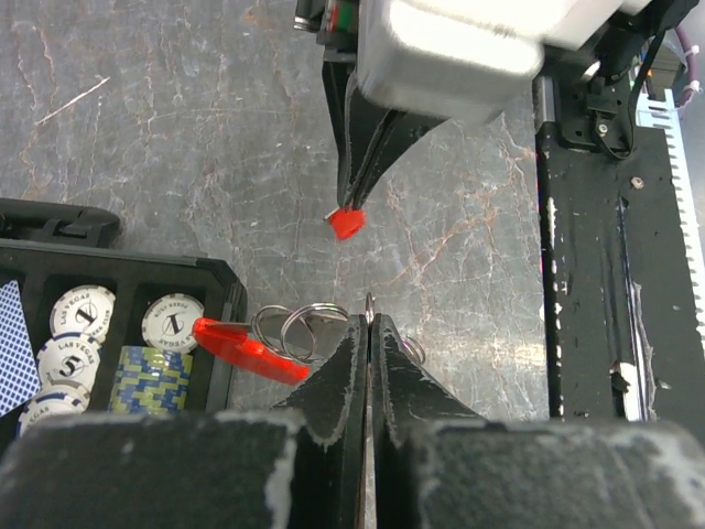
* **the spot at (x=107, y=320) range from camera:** 29.1 centimeters
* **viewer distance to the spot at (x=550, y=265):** 36.7 centimeters
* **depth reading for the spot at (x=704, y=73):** 44.3 centimeters
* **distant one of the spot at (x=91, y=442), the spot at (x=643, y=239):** The spot at (x=643, y=239)
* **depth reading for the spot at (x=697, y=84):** 43.0 centimeters
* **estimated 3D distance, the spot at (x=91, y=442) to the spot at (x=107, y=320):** 28.9 centimeters
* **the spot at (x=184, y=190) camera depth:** 37.5 centimeters
